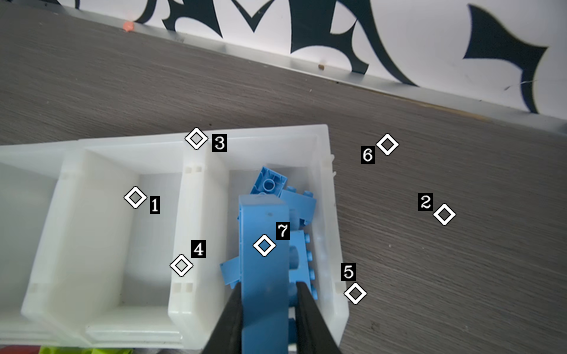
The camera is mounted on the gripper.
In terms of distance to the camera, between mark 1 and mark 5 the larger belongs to mark 1.
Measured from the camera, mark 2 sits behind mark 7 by 14.7 cm.
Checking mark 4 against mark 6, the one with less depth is mark 4.
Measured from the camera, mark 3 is 18.3 cm away.
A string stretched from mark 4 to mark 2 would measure 27.6 cm.
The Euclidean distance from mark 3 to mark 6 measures 22.8 cm.
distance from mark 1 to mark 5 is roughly 28.1 cm
